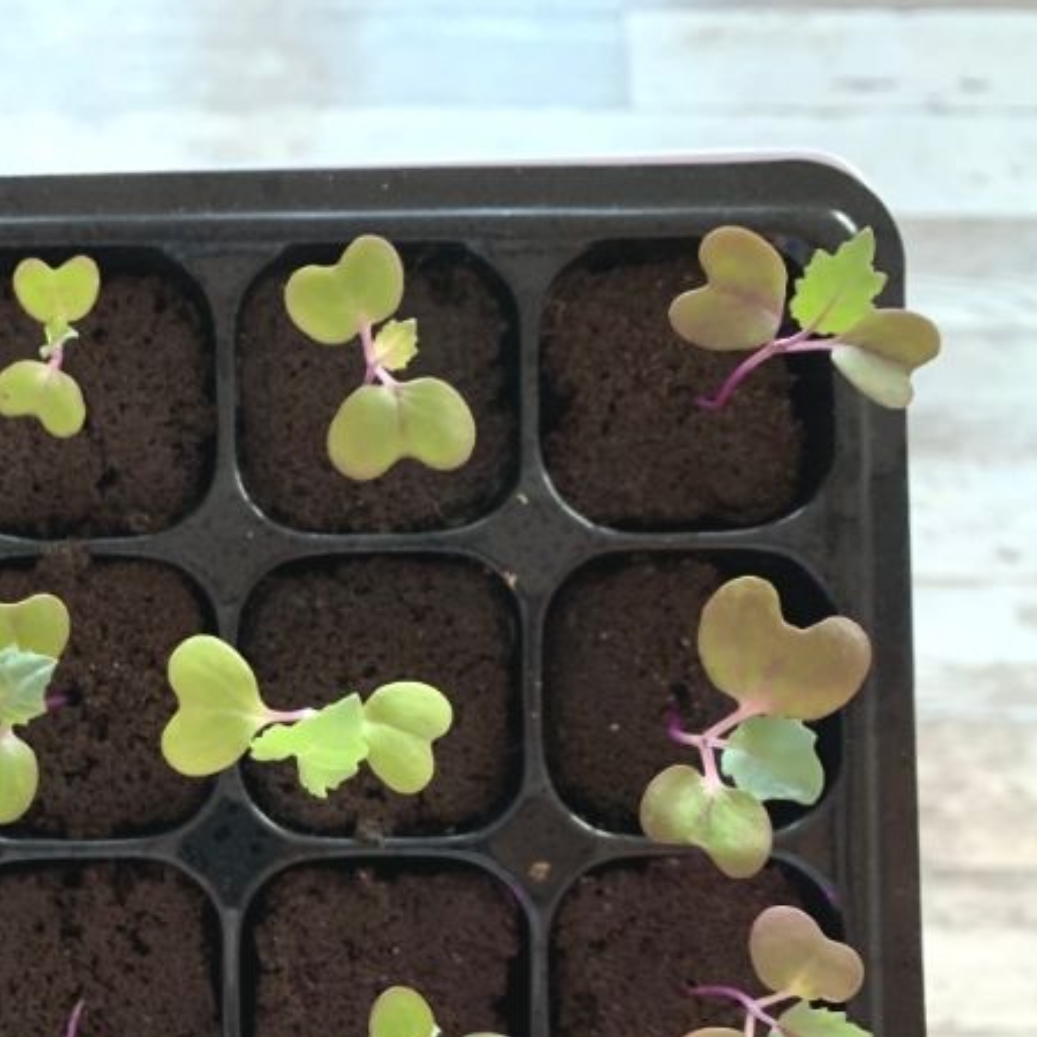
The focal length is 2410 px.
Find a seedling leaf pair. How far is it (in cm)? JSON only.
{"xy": [298, 733], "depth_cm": 29.6}
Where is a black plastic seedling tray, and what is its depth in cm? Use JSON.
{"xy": [224, 828], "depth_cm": 32.2}
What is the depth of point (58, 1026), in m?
0.324
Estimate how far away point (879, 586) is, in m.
0.319
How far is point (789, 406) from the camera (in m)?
0.327
